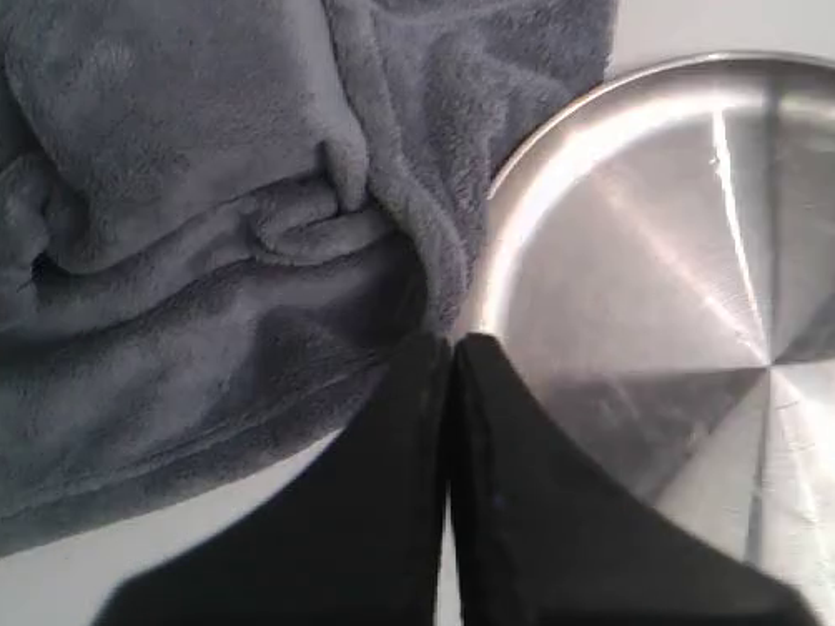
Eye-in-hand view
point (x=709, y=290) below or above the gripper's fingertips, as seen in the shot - above
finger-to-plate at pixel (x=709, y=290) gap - 23.9 cm
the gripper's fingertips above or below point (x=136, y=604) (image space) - above
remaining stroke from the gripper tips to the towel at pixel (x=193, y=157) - 16.3 cm
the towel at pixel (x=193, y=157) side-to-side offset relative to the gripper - left 8.2 cm
